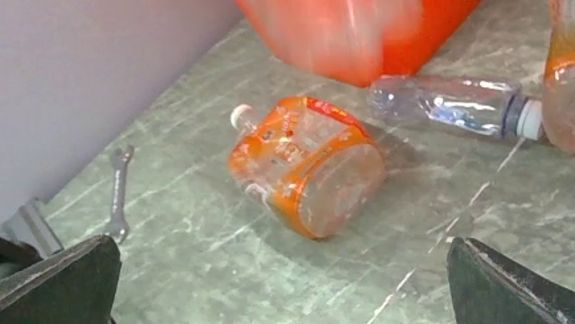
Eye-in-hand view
To reach the bottle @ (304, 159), which way would the white cap @ (530, 123) need to slide across the image, right or left?
=> Left
Is the bottle narrow enough to be grasped by fingers that can open only to 3 in? Return a boolean.
=> False
